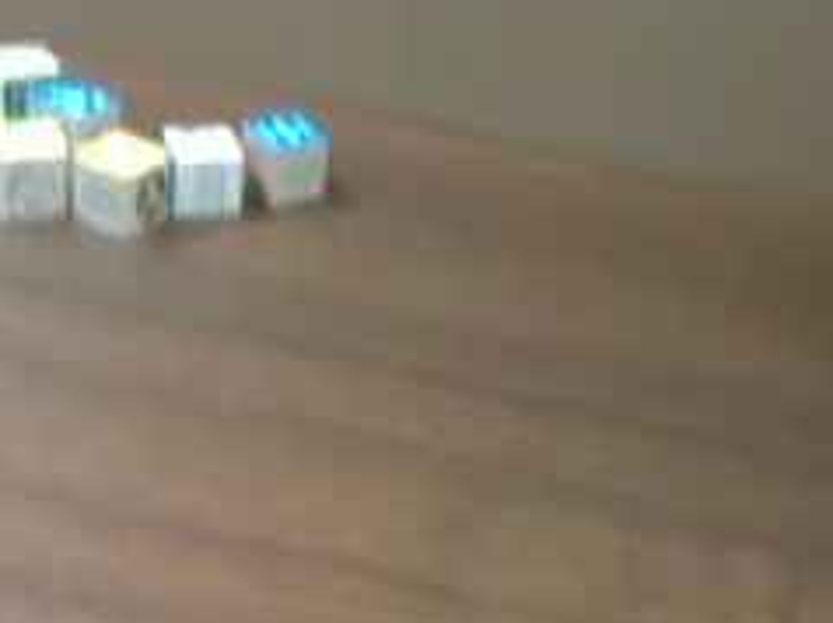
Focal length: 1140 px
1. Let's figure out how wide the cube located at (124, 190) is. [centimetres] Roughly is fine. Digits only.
4
